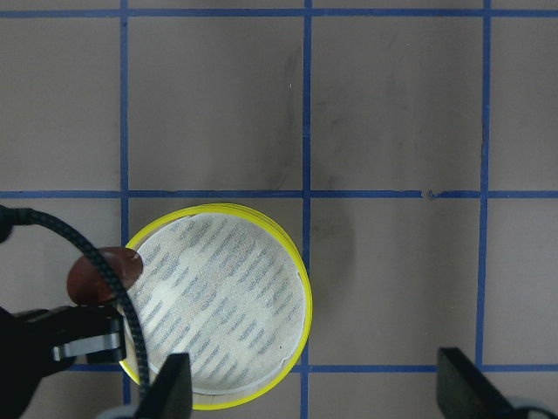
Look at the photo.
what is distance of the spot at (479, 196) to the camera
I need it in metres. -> 0.540 metres
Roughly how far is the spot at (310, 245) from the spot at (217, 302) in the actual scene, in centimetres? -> 15.1 centimetres
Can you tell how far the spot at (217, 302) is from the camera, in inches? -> 18.1 inches
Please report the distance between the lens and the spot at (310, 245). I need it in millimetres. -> 545 millimetres
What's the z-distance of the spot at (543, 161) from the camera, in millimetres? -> 537 millimetres
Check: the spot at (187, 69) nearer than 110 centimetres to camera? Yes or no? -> Yes
